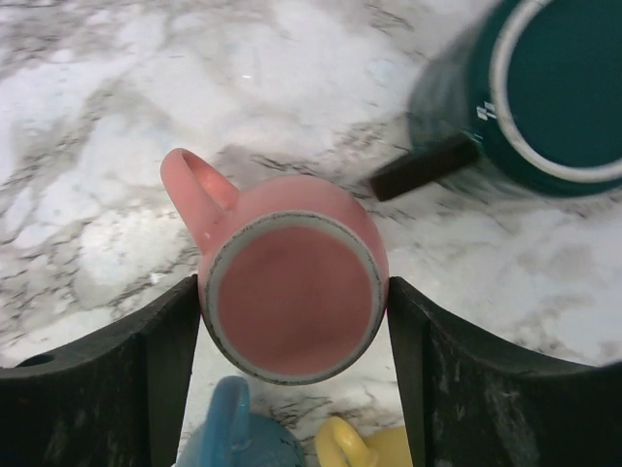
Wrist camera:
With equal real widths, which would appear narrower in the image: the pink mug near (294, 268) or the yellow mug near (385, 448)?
the yellow mug

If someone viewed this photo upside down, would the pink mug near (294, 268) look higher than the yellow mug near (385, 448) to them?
no

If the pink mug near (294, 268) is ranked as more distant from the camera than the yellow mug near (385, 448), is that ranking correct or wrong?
wrong

